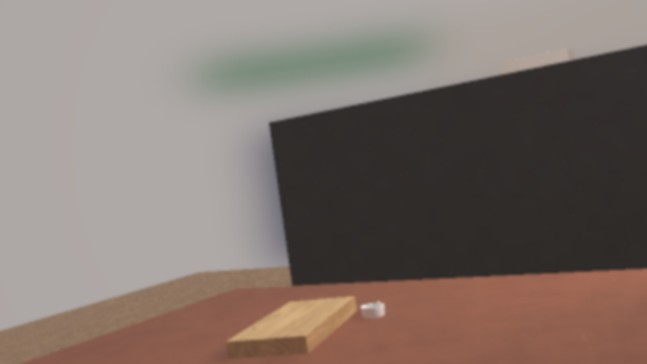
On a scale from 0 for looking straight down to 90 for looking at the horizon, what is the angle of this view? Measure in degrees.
Roughly 89°.

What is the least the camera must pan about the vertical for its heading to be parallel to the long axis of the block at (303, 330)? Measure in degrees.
Roughly 19°.

